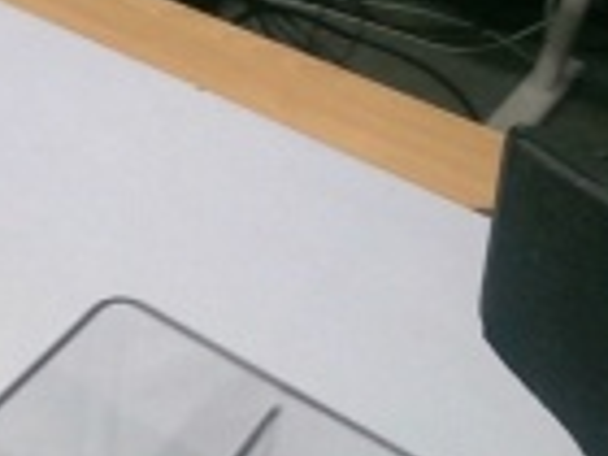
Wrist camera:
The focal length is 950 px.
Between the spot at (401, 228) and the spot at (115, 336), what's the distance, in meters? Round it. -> 0.22 meters
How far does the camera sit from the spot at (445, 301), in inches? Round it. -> 15 inches
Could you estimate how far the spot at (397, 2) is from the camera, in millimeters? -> 2128 millimeters
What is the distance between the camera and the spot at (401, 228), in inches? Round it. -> 16 inches
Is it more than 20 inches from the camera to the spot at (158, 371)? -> no
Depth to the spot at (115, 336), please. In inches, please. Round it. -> 8 inches
